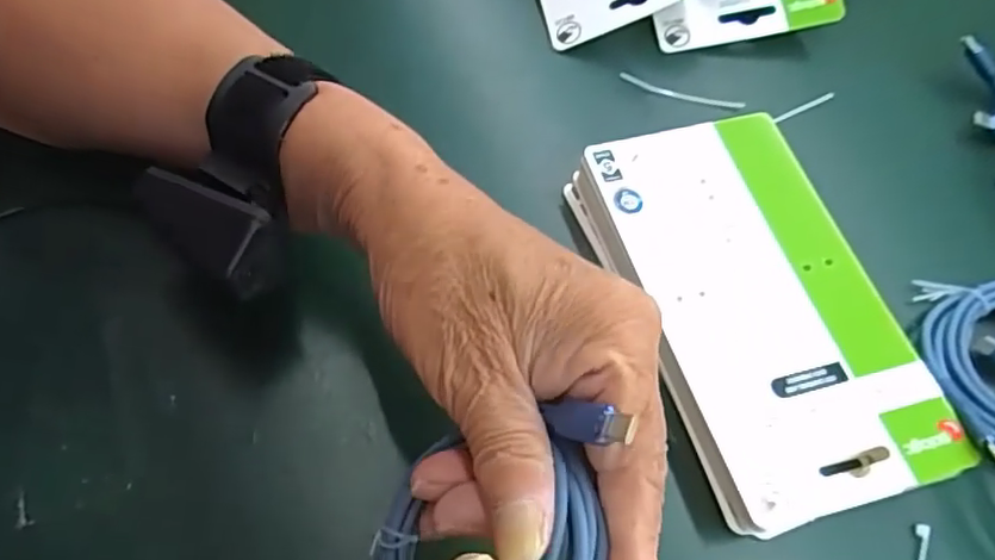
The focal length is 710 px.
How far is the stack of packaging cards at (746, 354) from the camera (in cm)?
31.3
